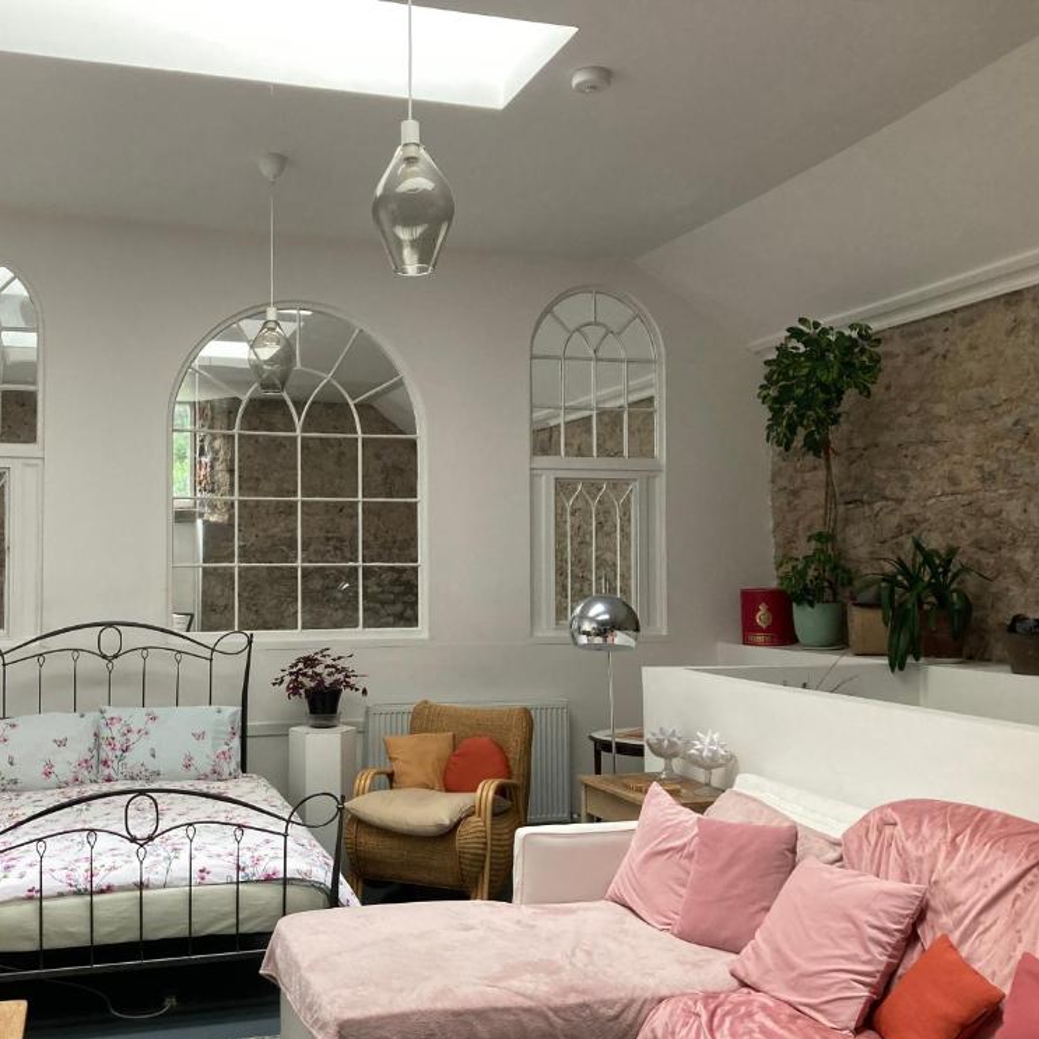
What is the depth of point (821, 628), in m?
6.172
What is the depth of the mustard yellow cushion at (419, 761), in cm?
570.7
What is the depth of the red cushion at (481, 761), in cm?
564.1
